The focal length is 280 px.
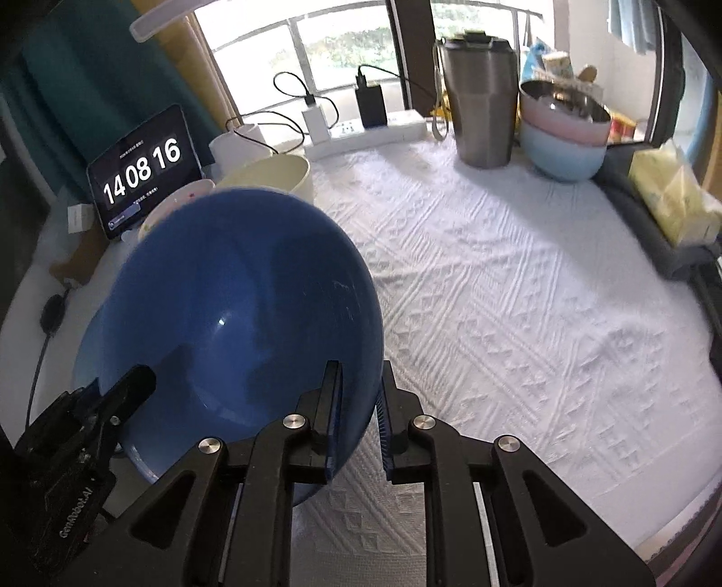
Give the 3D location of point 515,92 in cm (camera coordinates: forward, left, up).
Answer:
(20.1, -16.8, 21.6)

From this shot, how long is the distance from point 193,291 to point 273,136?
38.0 cm

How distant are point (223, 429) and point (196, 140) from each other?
0.483 metres

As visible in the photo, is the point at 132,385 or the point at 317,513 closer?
the point at 132,385

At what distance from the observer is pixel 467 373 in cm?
16.4

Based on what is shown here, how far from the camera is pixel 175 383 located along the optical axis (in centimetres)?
14.9

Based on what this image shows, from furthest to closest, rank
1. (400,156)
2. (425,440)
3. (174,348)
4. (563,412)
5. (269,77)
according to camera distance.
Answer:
(269,77), (400,156), (174,348), (563,412), (425,440)

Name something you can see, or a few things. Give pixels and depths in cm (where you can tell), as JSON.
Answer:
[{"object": "cream bowl", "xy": [275, 174], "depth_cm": 27.3}, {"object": "yellow packet", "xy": [673, 198]}, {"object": "steel tumbler", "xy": [483, 99], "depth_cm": 21.7}]

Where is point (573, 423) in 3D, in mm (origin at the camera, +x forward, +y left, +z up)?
(122, -137, -81)

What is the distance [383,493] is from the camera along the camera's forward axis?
13.2 cm

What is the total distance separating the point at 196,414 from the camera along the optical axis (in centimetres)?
14.6

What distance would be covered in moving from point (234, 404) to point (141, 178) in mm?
465

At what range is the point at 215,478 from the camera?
0.054m

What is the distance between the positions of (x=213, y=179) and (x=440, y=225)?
0.402 metres

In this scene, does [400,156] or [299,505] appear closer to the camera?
[299,505]

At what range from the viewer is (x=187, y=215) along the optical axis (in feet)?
0.463

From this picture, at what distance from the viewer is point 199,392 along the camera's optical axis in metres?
0.157

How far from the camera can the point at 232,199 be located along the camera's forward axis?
0.142m
